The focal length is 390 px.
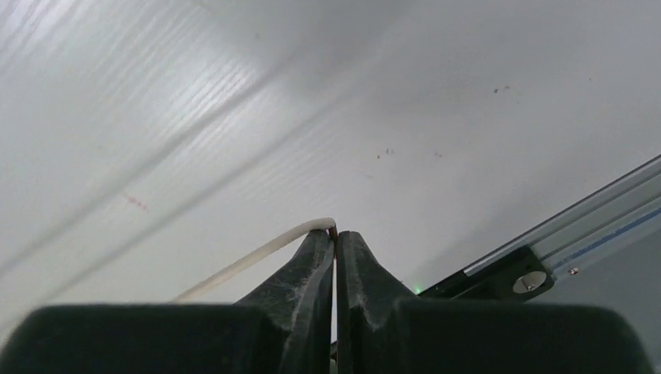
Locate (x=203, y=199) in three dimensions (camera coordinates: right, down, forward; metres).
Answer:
(-0.069, 0.007, 0.217)

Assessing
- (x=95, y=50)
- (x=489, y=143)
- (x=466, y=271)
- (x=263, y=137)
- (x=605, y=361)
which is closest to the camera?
(x=605, y=361)

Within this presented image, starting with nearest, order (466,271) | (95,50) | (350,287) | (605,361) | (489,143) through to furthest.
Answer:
(605,361) < (350,287) < (95,50) < (489,143) < (466,271)

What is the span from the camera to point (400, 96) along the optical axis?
196mm

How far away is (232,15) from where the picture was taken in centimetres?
15.8

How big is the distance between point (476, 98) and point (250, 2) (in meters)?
0.122

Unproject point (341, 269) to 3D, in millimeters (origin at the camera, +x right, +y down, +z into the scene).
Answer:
(3, 22, 106)

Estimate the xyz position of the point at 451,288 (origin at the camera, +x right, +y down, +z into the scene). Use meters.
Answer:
(0.099, 0.083, 0.318)

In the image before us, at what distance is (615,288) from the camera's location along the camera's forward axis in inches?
14.98

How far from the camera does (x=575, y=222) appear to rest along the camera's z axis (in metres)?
0.294

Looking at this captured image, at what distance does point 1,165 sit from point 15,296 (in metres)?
0.102

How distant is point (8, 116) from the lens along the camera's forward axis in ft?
0.554

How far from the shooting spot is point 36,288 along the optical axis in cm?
23.8

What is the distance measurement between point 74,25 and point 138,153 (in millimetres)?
61

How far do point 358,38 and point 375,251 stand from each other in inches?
5.92

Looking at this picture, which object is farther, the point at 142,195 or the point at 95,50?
the point at 142,195

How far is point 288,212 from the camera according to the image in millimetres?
234

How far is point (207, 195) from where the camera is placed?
0.215 metres

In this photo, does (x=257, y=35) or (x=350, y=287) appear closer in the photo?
(x=350, y=287)

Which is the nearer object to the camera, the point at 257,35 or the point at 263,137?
the point at 257,35

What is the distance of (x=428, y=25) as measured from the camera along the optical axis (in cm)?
17.5

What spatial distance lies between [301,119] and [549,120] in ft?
0.473

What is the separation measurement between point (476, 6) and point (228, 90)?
0.117 m
